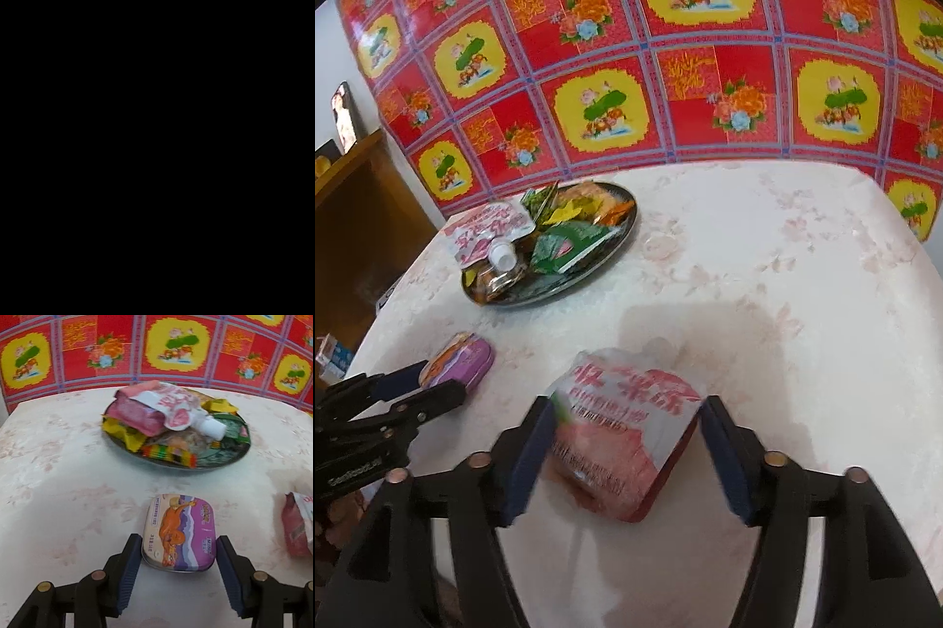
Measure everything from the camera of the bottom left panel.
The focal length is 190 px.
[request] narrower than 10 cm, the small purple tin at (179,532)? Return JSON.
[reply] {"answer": true}
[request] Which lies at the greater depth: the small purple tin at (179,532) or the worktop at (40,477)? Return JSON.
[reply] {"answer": "worktop"}
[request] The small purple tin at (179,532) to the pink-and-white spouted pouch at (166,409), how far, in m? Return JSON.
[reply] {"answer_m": 0.090}
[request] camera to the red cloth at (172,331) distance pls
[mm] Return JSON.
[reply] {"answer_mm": 247}
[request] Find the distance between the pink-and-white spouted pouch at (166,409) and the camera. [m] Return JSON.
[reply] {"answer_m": 0.134}
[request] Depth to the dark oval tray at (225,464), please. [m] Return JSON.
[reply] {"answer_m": 0.169}
